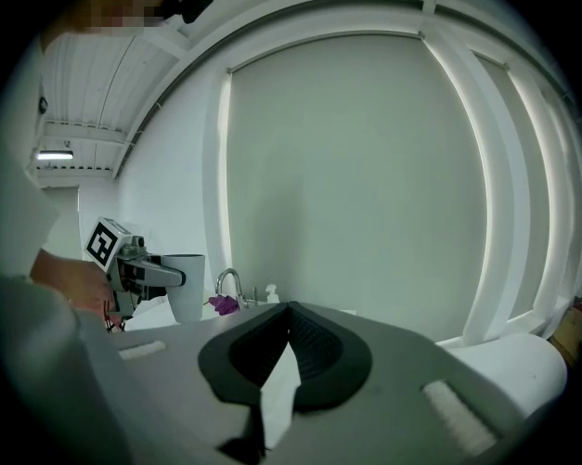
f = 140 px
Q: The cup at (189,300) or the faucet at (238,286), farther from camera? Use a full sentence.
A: As for the cup at (189,300) and the faucet at (238,286), the farther away is the faucet.
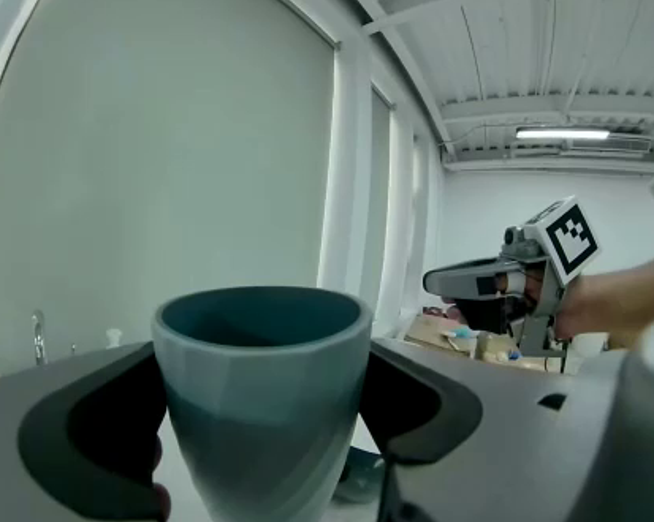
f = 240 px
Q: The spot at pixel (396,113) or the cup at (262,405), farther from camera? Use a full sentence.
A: As for the spot at pixel (396,113) and the cup at (262,405), the farther away is the spot at pixel (396,113).
